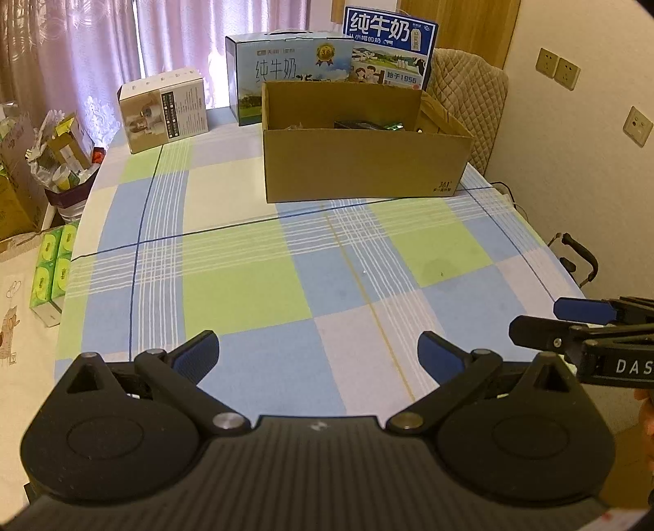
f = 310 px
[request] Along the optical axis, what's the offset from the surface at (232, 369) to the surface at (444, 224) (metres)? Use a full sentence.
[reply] The depth gap between the surface at (232, 369) and the farther surface at (444, 224) is 0.171 m.
